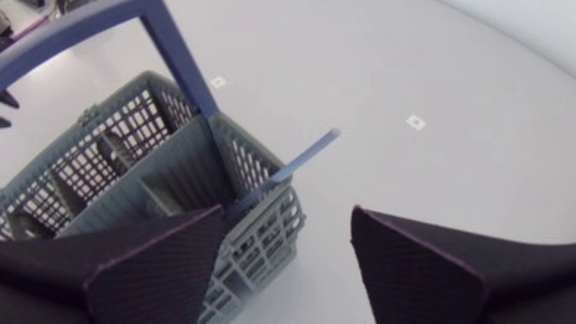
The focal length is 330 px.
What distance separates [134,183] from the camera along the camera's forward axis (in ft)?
0.595

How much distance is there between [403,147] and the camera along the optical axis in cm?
31.4

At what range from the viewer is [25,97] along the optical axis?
1.406 feet

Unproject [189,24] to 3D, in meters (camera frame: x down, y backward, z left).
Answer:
(-0.216, -0.481, 0.157)

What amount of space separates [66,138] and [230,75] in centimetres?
23.2

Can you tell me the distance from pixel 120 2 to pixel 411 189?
266 mm

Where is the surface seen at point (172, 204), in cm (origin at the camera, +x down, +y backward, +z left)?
(2.5, -18.1, 6.6)

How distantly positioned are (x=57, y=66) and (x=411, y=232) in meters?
0.607

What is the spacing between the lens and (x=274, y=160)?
0.573 feet

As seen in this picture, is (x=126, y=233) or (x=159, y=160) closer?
(x=126, y=233)

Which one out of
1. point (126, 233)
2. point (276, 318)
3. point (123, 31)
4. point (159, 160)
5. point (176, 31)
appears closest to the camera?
point (126, 233)

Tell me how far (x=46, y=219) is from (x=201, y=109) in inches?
6.52

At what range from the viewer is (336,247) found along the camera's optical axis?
26.5 centimetres

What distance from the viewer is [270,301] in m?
0.243

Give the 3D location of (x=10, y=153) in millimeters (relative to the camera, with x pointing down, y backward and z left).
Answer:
(0, -358, 399)

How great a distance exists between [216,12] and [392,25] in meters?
0.279

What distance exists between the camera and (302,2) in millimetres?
488

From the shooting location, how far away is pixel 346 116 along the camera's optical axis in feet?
1.123

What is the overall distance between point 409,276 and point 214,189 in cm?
17.4

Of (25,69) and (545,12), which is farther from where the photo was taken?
(545,12)

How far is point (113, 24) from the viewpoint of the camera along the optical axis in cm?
11.2

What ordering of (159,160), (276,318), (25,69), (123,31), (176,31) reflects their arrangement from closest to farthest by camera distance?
(25,69)
(176,31)
(159,160)
(276,318)
(123,31)

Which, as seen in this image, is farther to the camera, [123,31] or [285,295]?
[123,31]
